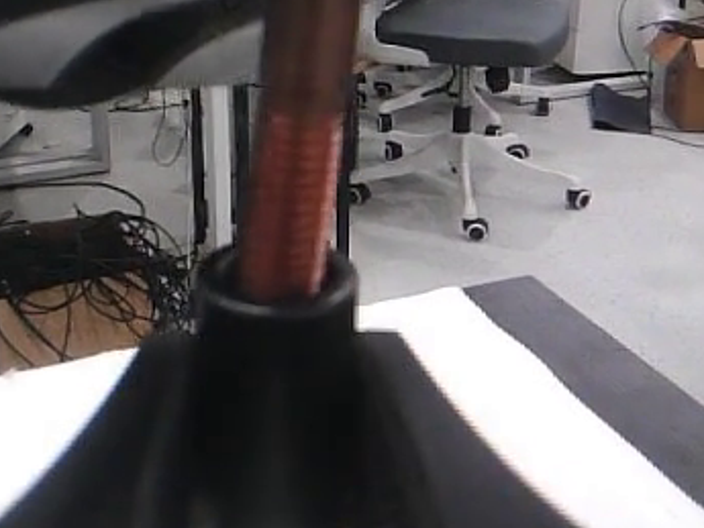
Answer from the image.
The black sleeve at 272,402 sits 10.5 centimeters from the camera.
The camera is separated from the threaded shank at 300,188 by 9.8 centimeters.
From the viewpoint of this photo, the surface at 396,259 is 251.8 centimeters away.
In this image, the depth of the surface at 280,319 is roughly 10.1 centimeters.
